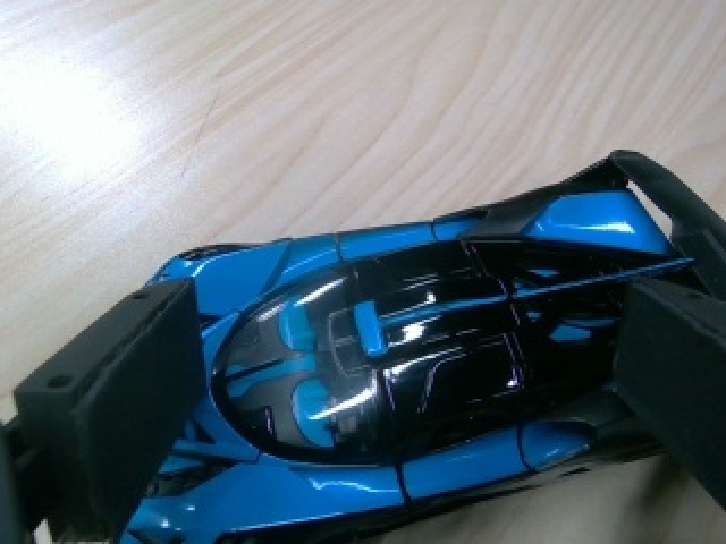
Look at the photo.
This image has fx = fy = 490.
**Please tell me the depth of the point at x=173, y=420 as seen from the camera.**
3.2 inches

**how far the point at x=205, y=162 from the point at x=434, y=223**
3.3 inches

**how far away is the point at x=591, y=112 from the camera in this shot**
7.3 inches

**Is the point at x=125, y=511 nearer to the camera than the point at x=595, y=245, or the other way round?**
the point at x=125, y=511

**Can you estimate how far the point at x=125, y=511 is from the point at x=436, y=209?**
4.6 inches

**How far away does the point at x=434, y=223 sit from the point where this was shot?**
4.8 inches

